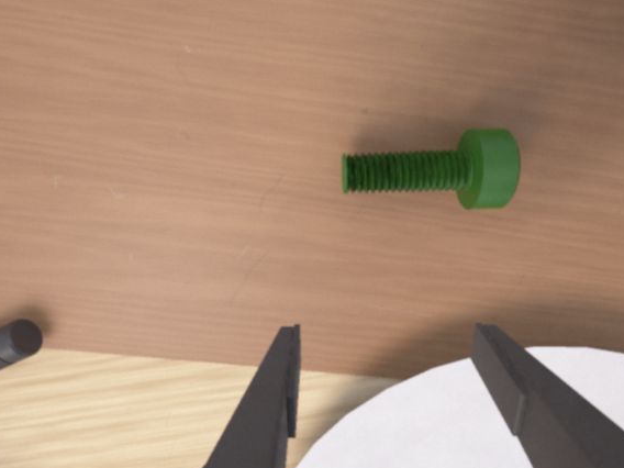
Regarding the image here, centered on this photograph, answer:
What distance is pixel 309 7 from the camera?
15.1 centimetres

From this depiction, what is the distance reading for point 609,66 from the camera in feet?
0.514

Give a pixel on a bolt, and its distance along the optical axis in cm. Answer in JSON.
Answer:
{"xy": [465, 169], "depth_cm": 14.7}

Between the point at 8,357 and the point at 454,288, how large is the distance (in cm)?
20.0

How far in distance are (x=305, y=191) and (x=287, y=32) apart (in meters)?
0.061

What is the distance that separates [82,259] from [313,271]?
103mm

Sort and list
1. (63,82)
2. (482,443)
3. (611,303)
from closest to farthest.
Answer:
(63,82) < (611,303) < (482,443)

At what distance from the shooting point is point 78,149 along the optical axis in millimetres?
168

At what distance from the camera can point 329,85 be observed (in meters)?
0.159

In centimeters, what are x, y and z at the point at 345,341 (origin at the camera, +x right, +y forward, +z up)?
(1.6, 19.7, -5.2)

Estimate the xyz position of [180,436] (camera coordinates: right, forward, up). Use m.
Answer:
(-0.070, 0.218, -0.108)

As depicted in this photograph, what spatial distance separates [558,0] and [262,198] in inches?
5.32

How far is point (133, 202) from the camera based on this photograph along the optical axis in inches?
6.89

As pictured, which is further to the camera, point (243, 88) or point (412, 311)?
point (412, 311)

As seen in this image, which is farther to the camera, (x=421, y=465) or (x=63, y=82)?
(x=421, y=465)

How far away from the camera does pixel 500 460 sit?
21.7 centimetres

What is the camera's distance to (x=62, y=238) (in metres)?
0.180

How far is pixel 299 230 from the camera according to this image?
0.179m
